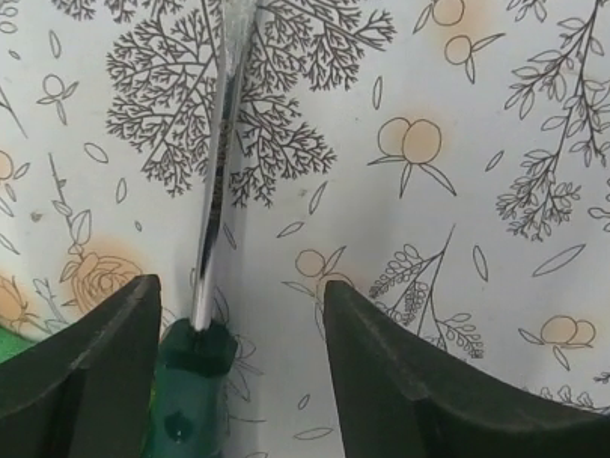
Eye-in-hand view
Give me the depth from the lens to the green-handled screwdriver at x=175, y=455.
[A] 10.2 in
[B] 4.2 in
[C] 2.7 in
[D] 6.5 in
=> [D]
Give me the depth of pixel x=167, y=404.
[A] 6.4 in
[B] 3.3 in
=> [A]
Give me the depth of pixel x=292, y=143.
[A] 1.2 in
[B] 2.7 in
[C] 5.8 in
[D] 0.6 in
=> [C]
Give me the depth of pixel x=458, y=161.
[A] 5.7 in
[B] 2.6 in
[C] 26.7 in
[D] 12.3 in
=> [A]
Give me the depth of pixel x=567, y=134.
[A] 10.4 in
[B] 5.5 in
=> [B]
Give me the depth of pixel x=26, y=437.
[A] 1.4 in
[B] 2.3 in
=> [B]
